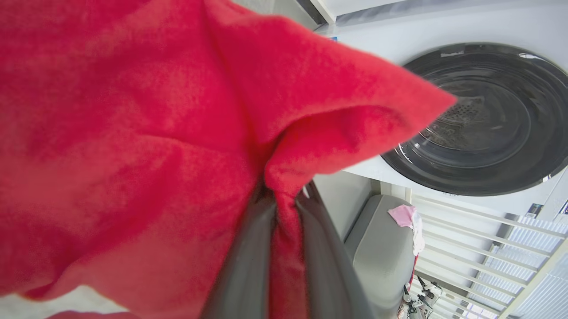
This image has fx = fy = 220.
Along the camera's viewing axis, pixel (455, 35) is 42.3cm out.
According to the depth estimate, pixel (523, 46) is 36.4cm from the camera.
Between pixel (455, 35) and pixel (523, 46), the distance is 11.2cm.
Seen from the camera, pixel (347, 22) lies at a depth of 55.0cm.
